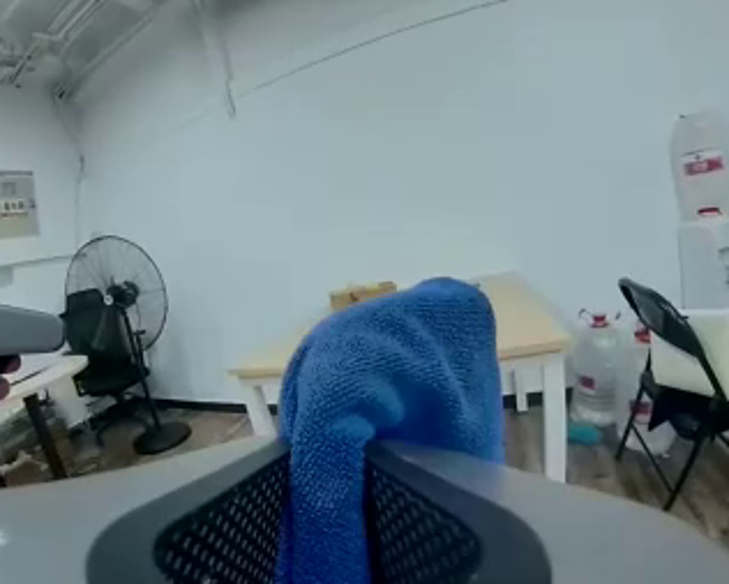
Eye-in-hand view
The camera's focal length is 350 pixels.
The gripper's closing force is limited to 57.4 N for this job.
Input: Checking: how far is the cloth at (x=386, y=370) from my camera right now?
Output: 0.10 m.
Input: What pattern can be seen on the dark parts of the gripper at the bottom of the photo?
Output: They have a grid of small, repeated raised or perforated shapes.
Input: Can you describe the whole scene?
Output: A gripper holds a piece of fabric in a room with pale walls and a wood-look floor. Behind it is a light wooden-topped table with white legs, with a standing fan and a black chair to the left. On the right are a folding chair and large clear water bottles.
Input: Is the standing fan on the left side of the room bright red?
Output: No, the standing fan is black.
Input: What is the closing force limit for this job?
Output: The closing force limit is 57.4 N.
